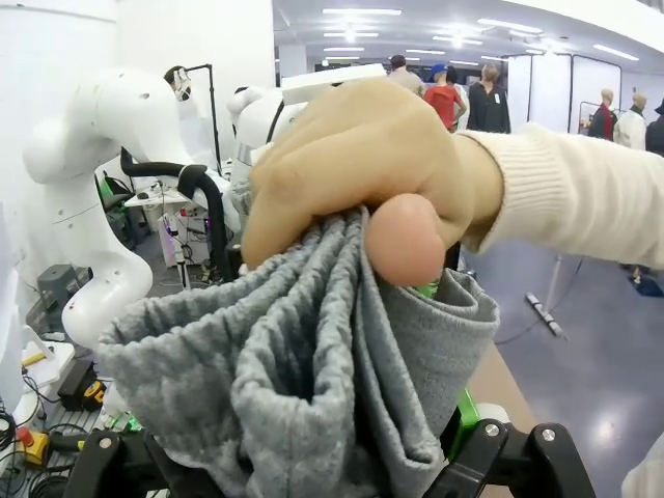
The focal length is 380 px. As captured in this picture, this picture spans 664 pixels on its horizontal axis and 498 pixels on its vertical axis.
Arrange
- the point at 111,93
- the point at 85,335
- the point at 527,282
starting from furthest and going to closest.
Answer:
the point at 527,282
the point at 85,335
the point at 111,93

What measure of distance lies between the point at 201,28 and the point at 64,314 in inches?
147.27

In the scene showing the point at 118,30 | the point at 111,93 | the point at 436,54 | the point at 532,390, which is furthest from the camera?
the point at 436,54

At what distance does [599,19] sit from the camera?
9.832 feet

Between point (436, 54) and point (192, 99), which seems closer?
point (192, 99)

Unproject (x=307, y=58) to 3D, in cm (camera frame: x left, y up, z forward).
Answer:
(43.5, 356.9, 603.9)

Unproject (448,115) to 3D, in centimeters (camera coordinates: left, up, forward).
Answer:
(-120.8, 148.7, 358.1)

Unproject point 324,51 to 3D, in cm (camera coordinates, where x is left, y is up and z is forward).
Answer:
(13.7, 362.8, 588.4)

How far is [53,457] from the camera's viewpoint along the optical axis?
0.634 m

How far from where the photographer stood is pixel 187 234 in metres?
2.567

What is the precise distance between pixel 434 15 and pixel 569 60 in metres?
2.085

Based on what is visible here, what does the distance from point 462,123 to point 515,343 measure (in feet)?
9.222

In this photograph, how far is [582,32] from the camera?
361.9 centimetres

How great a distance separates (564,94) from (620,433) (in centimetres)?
486.6

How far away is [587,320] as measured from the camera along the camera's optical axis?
7.019 feet

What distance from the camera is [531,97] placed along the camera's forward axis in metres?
5.018

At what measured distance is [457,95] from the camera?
352.2 centimetres

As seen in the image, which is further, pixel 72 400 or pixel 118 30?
pixel 118 30

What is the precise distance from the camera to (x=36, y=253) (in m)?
2.283

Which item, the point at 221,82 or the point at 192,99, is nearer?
the point at 192,99

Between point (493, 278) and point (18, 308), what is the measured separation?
9.493 ft

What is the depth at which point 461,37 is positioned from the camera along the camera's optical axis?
17.274 ft

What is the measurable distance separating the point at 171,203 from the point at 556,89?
17.596 ft
